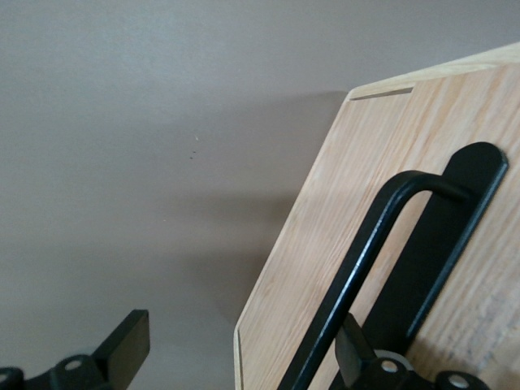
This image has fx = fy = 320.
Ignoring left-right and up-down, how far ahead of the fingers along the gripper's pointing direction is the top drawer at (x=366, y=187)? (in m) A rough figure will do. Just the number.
0.08
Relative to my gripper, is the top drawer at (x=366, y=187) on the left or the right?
right
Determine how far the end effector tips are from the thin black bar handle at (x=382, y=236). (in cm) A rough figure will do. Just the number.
8
